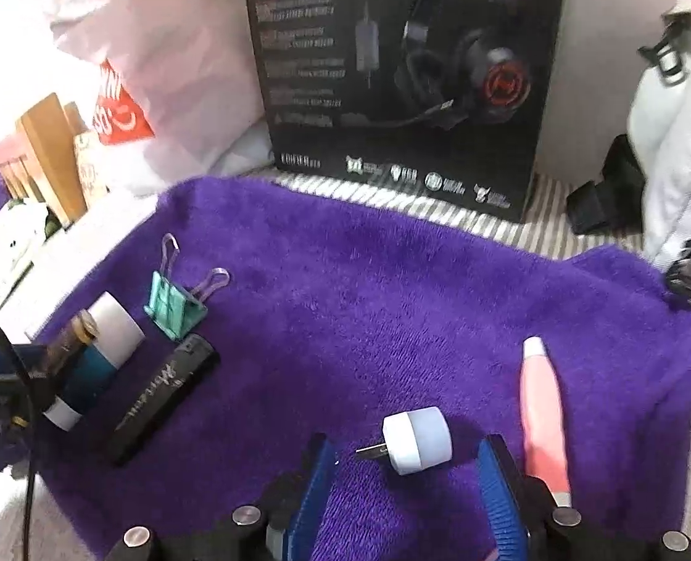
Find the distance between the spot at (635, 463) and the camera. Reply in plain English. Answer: The spot at (635, 463) lies at roughly 11.0 centimeters from the camera.
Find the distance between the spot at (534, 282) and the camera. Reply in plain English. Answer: The spot at (534, 282) lies at roughly 16.4 centimeters from the camera.
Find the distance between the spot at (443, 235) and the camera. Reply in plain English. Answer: The spot at (443, 235) lies at roughly 18.4 centimeters from the camera.
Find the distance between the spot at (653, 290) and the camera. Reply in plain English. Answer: The spot at (653, 290) lies at roughly 13.5 centimeters from the camera.
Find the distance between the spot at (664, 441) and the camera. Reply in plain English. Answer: The spot at (664, 441) lies at roughly 10.0 centimeters from the camera.
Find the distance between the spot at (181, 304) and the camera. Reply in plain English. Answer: The spot at (181, 304) lies at roughly 19.4 centimeters from the camera.
